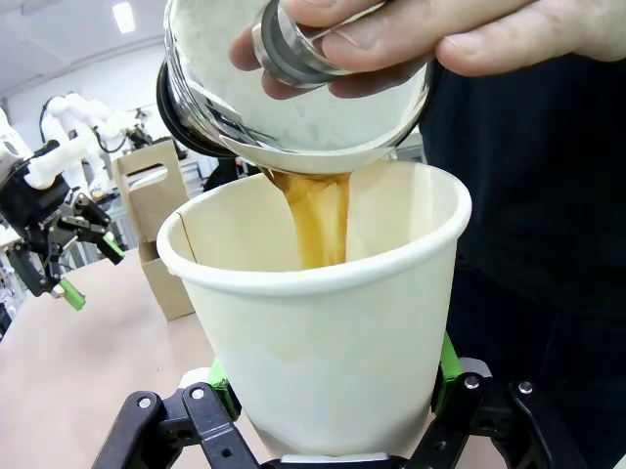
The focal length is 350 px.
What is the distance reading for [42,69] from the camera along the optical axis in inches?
153.50

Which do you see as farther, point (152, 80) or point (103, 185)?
point (152, 80)

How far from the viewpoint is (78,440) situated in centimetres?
26.6

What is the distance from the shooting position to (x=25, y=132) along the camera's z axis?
4.30 m

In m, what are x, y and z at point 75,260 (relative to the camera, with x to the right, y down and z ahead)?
(-1.679, 0.128, 2.135)

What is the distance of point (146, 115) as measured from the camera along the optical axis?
17.499 ft

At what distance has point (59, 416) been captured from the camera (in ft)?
0.97

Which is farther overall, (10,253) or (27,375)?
(27,375)

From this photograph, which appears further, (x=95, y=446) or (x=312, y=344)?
(x=95, y=446)

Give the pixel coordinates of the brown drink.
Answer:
(315, 220)

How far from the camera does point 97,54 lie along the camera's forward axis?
4470mm

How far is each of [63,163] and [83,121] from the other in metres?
1.93

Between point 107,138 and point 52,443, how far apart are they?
6.593ft

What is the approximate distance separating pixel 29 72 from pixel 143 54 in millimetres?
2022

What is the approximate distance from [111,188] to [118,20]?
2.61 meters

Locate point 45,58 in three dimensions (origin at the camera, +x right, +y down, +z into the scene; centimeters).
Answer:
(-374.2, -257.9, 346.5)

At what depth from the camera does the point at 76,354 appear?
1.330ft

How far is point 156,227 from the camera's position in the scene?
1.606 feet
